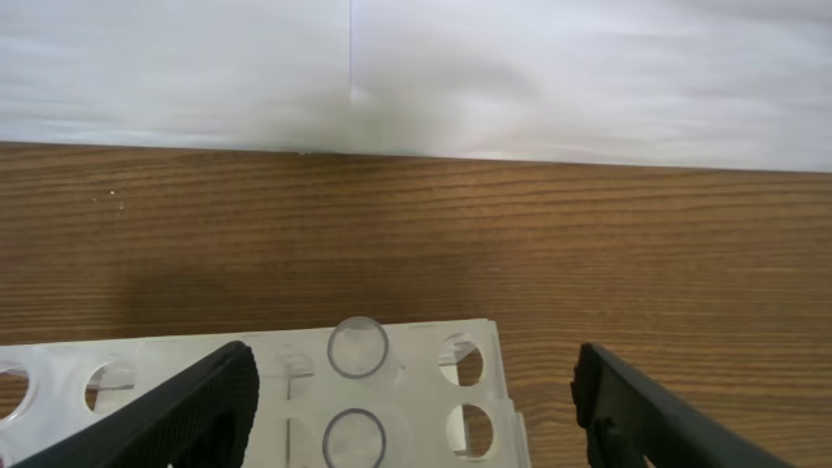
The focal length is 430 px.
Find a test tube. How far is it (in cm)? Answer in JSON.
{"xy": [356, 349], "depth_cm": 15.1}
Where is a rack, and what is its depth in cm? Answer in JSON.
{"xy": [410, 397], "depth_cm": 14.8}
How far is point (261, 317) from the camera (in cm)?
24.2
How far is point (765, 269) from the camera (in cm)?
30.2
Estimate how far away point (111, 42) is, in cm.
22.1
